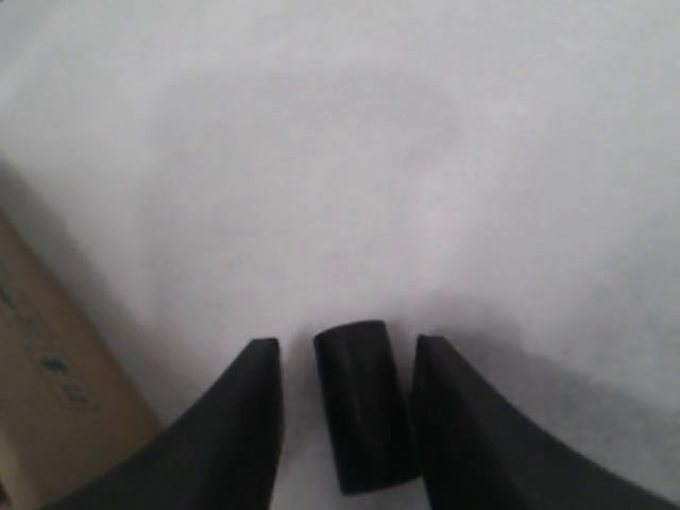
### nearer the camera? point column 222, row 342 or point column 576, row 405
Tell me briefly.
Point column 576, row 405.

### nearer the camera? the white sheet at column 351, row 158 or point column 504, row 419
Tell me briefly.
Point column 504, row 419.

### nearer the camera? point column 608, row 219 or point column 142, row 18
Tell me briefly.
Point column 608, row 219.

